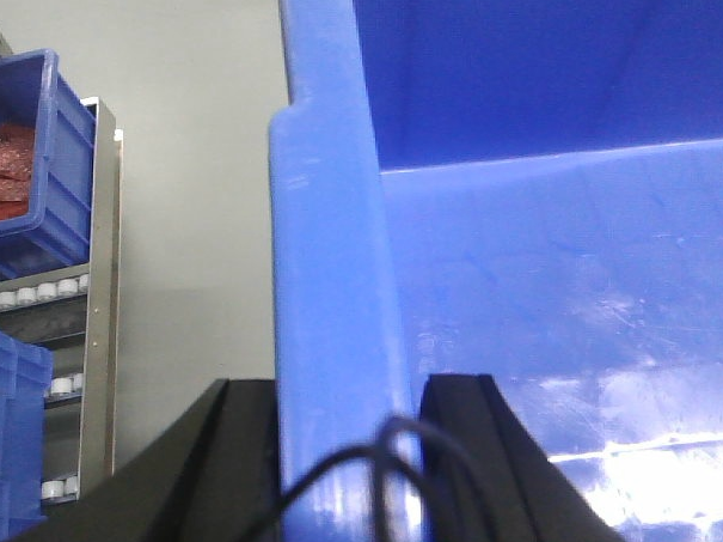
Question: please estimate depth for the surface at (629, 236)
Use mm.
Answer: 313 millimeters.

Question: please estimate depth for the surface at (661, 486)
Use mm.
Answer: 273 millimeters.

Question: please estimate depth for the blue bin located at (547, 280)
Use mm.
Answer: 293 millimeters.

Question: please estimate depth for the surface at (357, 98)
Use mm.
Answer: 102 millimeters.

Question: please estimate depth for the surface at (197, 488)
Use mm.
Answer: 85 millimeters.

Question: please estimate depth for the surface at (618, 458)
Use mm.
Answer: 272 millimeters.

